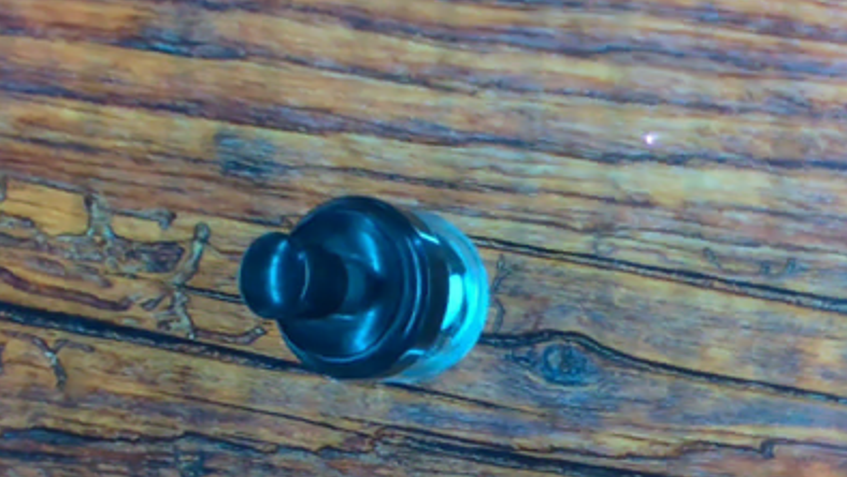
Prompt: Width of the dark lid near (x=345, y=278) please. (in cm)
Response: 6.0

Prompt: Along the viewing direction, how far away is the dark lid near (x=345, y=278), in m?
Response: 0.323

